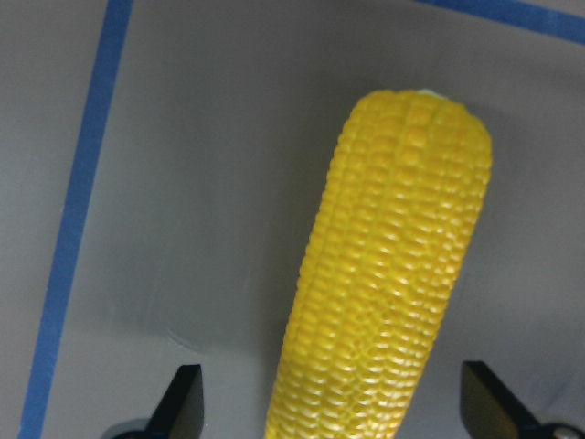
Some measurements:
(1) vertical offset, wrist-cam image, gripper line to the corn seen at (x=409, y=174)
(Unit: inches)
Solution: It's 2.9 inches up.
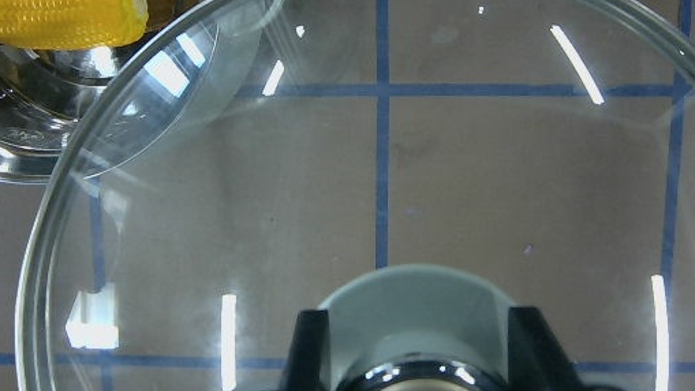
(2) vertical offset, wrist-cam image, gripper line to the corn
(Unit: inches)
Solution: It's 3.9 inches up.
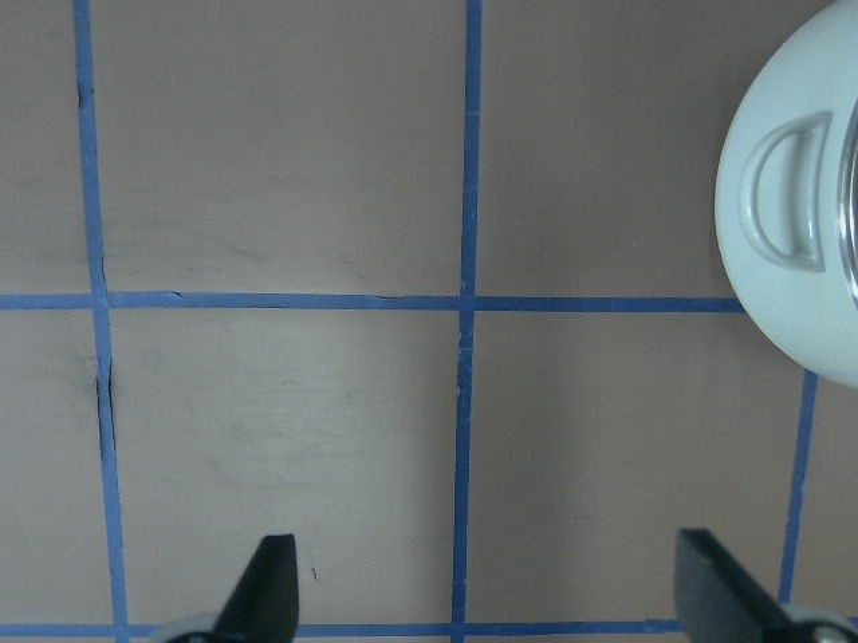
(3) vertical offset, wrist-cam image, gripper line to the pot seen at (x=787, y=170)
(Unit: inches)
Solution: It's 4.6 inches up.
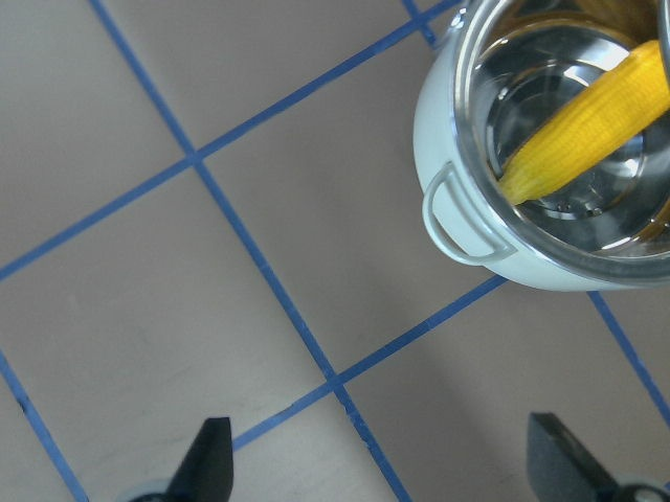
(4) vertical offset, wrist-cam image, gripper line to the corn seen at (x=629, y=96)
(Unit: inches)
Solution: It's 5.8 inches up.
